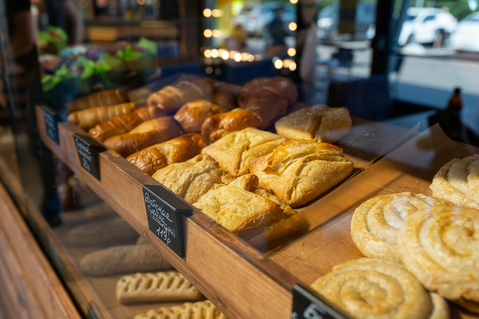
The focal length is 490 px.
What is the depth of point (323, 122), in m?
0.732
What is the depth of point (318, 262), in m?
0.514
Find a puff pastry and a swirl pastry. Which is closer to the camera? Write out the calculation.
Puff pastry: at (301, 170), depth ~ 63.1 cm
Swirl pastry: at (385, 222), depth ~ 51.1 cm
Depths: 51.1 < 63.1
Closer to the camera: swirl pastry
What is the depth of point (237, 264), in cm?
49.4
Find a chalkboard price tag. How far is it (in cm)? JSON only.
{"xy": [165, 216], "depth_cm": 57.6}
